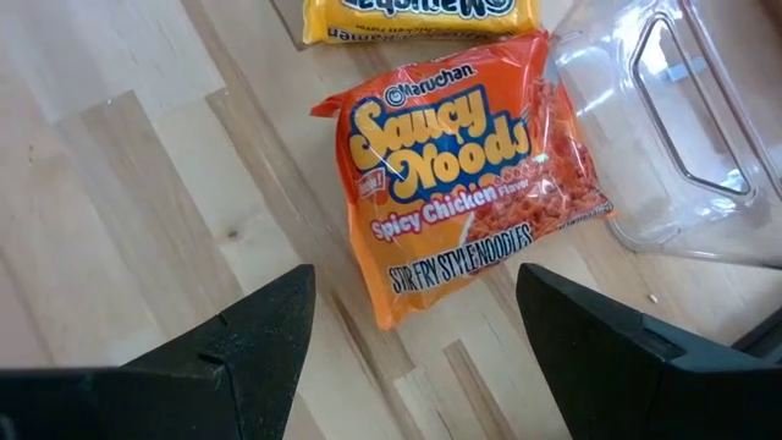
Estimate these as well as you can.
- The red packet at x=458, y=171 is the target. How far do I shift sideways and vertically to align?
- Aiming the tool tip at the red packet at x=458, y=171 without moving forward requires 2.4 cm right and 0.9 cm up.
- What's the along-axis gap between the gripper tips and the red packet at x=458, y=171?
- Measured along the approach axis, the fingertips are short of the red packet at x=458, y=171 by 9.1 cm.
